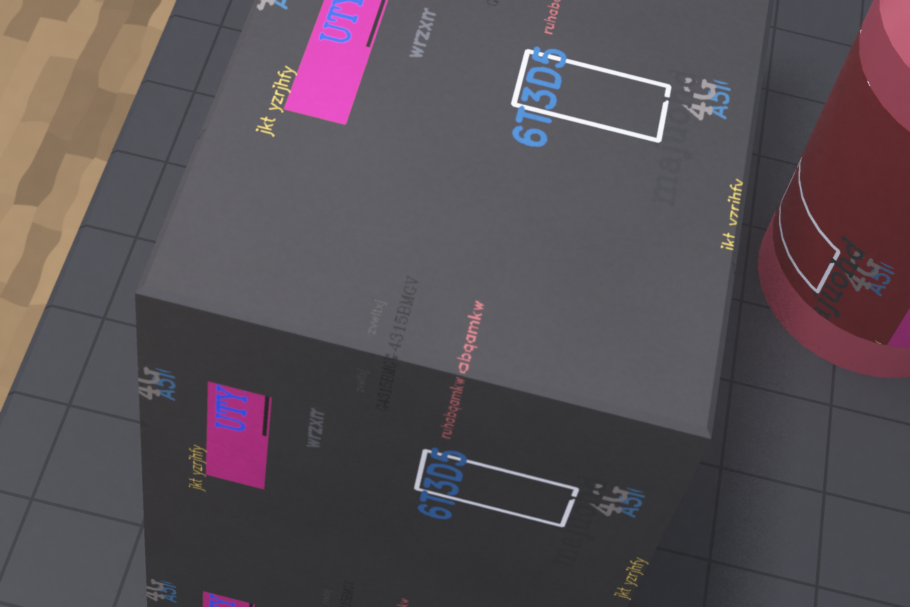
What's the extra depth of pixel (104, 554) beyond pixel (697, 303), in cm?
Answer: approx. 20.7 cm
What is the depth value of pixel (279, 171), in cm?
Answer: approx. 19.6 cm
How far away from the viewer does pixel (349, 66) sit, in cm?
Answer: approx. 20.7 cm
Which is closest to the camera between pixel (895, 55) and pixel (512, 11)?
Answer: pixel (512, 11)
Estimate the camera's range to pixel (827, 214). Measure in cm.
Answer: approx. 43.0 cm
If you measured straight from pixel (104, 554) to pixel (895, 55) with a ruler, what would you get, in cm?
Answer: approx. 21.8 cm
